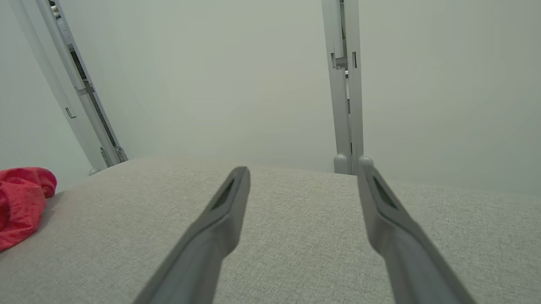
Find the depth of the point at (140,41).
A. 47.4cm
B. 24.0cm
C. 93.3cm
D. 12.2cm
C.
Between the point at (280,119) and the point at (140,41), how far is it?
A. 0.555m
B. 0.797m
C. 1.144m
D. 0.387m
A.
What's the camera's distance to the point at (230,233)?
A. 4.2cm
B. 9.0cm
B.
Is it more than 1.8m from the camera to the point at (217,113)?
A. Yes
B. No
B.
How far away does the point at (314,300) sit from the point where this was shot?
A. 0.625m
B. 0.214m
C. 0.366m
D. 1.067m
B.
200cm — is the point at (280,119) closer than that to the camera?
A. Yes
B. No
A.
